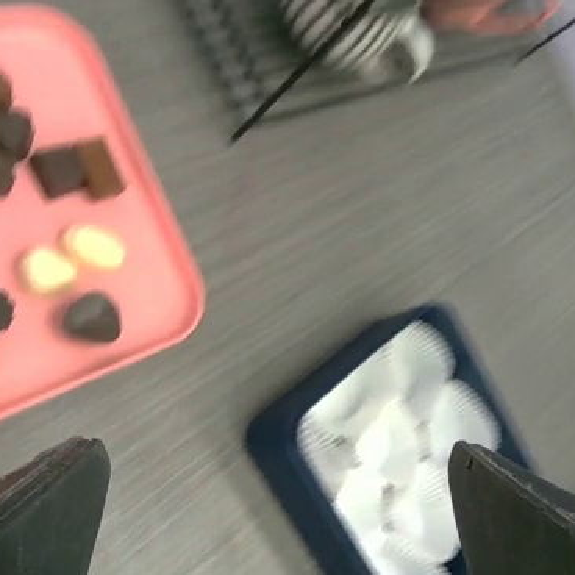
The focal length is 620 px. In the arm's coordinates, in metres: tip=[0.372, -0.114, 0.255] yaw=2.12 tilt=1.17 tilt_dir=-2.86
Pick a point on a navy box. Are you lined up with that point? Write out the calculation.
Navy box: at (303, 514)
Where the gripper would land if it went straight down: (63, 487)
Offset right in the picture: about 0.152 m
Offset up in the picture: about -0.016 m
Picture right, in the arm's axes = (cos(yaw), sin(yaw)) = (cos(2.12), sin(2.12)) = (-0.522, 0.853)
Picture up, in the arm's axes = (-sin(yaw), cos(yaw)) = (-0.853, -0.522)
Move = offset right * picture right + offset up * picture up = 0.152 * (-0.522, 0.853) + (-0.016) * (-0.853, -0.522) = (-0.066, 0.138) m
Goal = tip + move = (0.372, -0.114) + (-0.066, 0.138) = (0.306, 0.024) m
Distance to move = sqrt((-0.066)^2 + 0.138^2) = 0.153 m
Lined up (within 0.02 m)? 0.153 >= 0.02, so no
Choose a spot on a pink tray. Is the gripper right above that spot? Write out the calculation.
Pink tray: at (136, 235)
Where the gripper would land if it went straight down: (63, 487)
Offset right in the picture: about 0.032 m
Offset up in the picture: about 0.160 m
Picture right, in the arm's axes = (cos(yaw), sin(yaw)) = (cos(2.12), sin(2.12)) = (-0.522, 0.853)
Picture up, in the arm's axes = (-sin(yaw), cos(yaw)) = (-0.853, -0.522)
Move = offset right * picture right + offset up * picture up = 0.032 * (-0.522, 0.853) + 0.160 * (-0.853, -0.522) = (-0.153, -0.056) m
Goal = tip + move = (0.372, -0.114) + (-0.153, -0.056) = (0.219, -0.170) m
Distance to move = sqrt((-0.153)^2 + (-0.056)^2) = 0.163 m
Lined up (within 0.02 m)? 0.163 >= 0.02, so no
